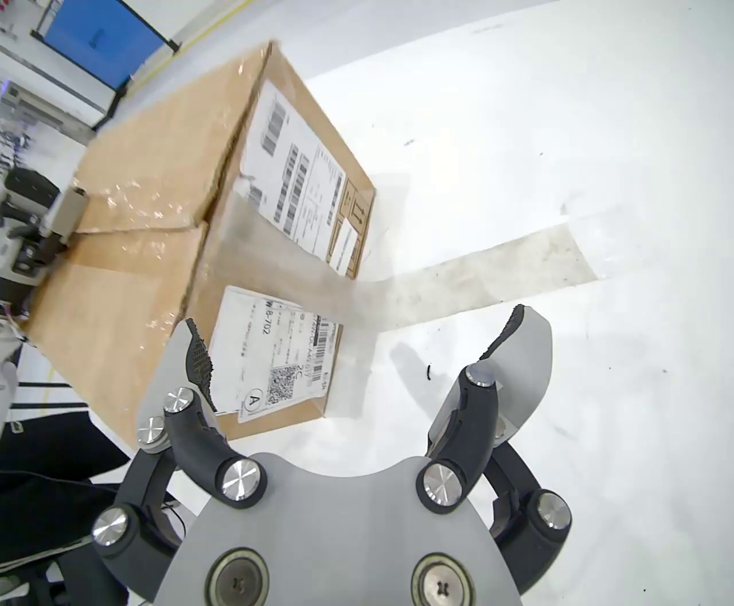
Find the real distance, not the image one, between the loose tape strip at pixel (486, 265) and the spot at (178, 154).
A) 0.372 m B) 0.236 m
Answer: B
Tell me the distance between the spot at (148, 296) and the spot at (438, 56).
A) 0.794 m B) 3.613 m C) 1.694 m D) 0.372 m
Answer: D
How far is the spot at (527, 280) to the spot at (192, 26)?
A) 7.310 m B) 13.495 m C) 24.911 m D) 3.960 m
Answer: D
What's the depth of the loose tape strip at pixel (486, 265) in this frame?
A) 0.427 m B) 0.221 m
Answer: B
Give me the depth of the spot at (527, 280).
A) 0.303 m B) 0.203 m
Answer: B
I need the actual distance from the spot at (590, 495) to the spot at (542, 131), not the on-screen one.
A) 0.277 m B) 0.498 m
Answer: A
